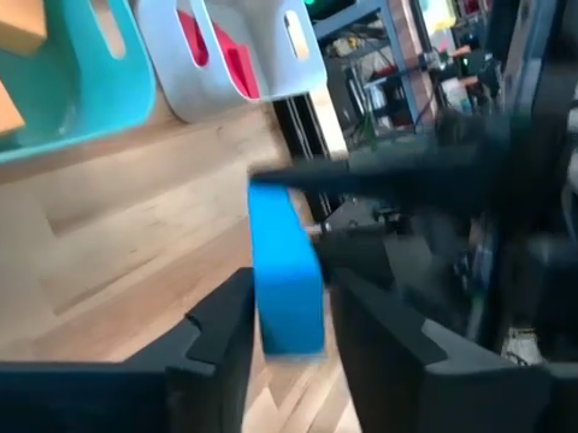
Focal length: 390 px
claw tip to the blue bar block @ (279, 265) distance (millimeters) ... 21
